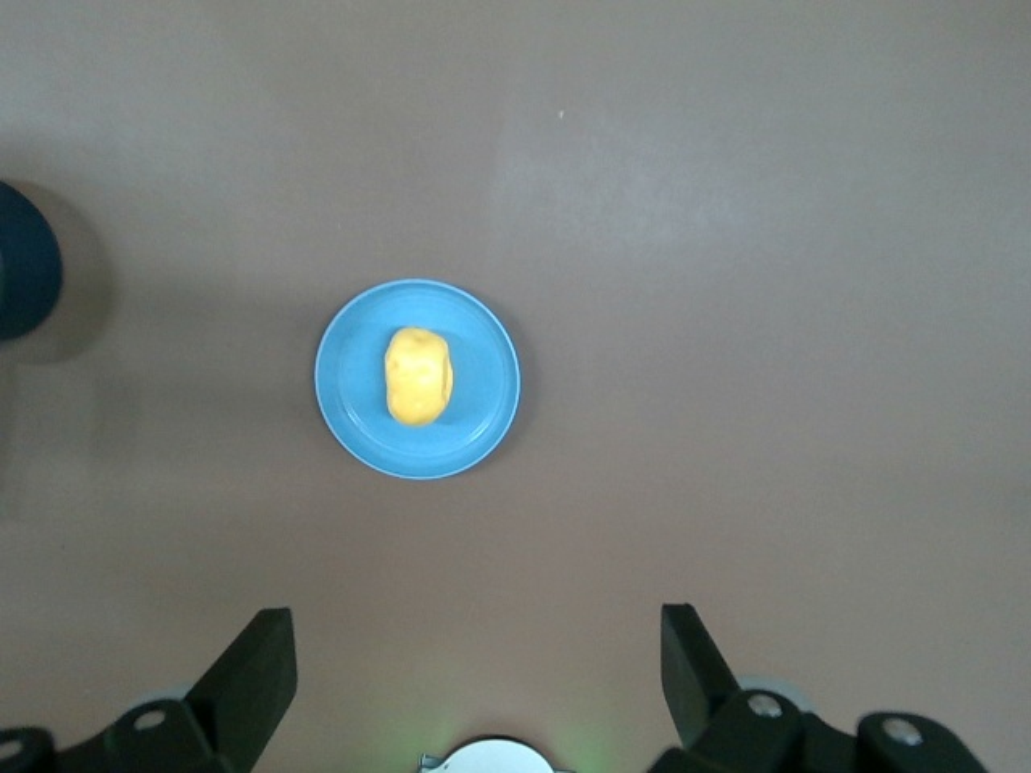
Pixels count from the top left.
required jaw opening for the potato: 63 mm
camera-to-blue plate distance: 628 mm
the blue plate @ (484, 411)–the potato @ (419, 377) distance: 86 mm
